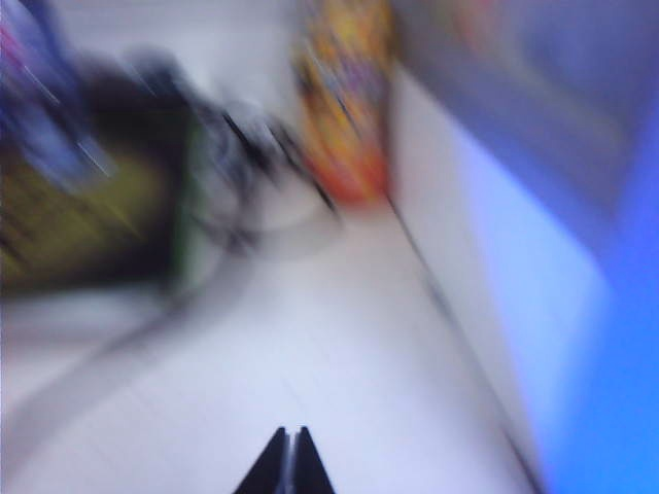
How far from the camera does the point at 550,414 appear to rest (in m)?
0.22

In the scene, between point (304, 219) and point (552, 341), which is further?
point (304, 219)

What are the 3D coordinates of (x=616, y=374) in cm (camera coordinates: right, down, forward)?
(10.1, 4.6, 17.0)

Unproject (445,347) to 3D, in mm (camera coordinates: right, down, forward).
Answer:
(76, 71, 325)

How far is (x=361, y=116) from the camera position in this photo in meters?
0.42

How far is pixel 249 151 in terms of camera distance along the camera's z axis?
52.7 centimetres

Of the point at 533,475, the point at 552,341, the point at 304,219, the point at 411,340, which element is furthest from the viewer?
the point at 304,219

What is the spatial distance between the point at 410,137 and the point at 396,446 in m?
0.25

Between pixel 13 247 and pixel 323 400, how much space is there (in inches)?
9.52

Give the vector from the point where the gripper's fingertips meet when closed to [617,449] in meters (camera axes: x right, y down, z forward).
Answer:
(0.113, 0.038, 0.077)

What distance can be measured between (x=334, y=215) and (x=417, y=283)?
135mm

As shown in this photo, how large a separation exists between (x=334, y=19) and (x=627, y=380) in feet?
1.11

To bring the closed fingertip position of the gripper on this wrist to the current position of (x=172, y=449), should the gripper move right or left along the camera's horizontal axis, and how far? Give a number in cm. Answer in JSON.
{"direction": "left", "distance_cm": 8.5}

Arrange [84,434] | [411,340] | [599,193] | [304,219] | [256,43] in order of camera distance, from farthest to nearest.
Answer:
[256,43] > [304,219] > [411,340] > [84,434] > [599,193]

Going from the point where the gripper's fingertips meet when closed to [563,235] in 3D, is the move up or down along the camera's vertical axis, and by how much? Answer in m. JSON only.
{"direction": "up", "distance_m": 0.041}

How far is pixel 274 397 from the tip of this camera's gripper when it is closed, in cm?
21.2

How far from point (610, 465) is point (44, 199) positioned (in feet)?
1.37

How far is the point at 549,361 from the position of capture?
0.714 feet

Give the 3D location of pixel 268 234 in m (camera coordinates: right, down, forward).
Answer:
(-0.066, -0.011, 0.459)

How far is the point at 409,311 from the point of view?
0.36m

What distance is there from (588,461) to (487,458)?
0.240 feet

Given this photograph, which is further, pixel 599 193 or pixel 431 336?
pixel 431 336

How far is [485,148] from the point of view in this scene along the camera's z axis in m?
0.26

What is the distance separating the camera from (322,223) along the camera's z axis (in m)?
0.47

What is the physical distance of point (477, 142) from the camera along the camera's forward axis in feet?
0.90

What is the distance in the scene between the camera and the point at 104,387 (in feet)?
1.01

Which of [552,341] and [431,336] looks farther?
[431,336]
